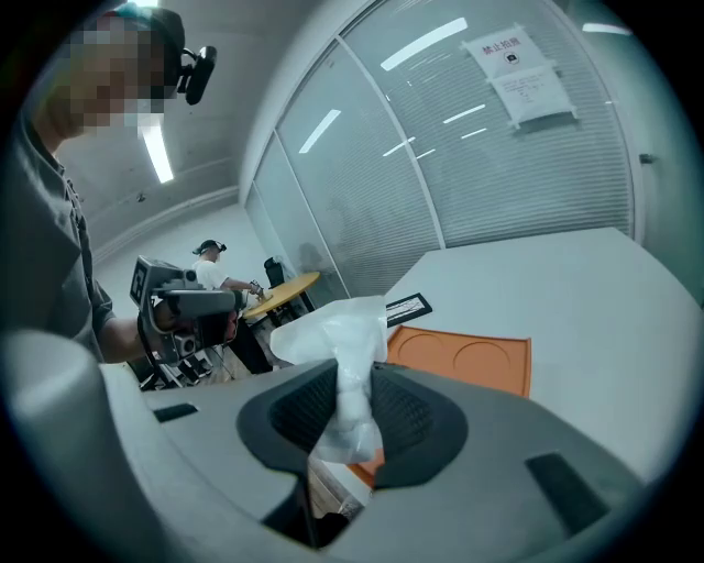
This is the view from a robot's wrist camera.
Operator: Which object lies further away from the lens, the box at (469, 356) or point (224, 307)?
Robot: The box at (469, 356)
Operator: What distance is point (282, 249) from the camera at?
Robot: About 246.3 centimetres
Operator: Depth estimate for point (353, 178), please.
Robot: About 107.2 centimetres
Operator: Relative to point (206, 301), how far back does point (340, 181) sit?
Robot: About 100.2 centimetres
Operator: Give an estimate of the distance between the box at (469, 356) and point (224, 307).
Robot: About 34.2 centimetres
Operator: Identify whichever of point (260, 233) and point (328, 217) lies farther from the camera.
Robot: Point (260, 233)
